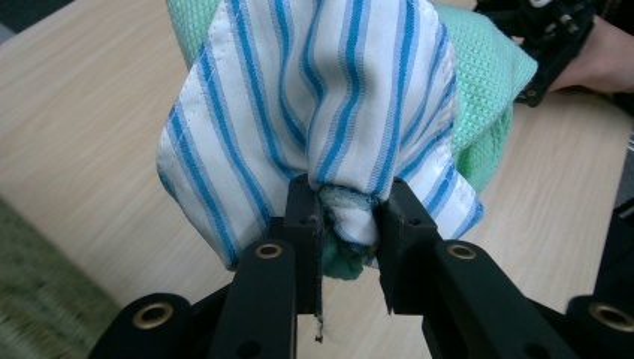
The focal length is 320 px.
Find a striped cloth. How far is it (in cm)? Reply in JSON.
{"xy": [317, 94], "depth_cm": 8.8}
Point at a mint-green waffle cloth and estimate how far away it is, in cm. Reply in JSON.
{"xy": [495, 69], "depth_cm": 11.0}
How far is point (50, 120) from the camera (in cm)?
29.8
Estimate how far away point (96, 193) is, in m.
0.27
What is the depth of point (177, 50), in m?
0.35
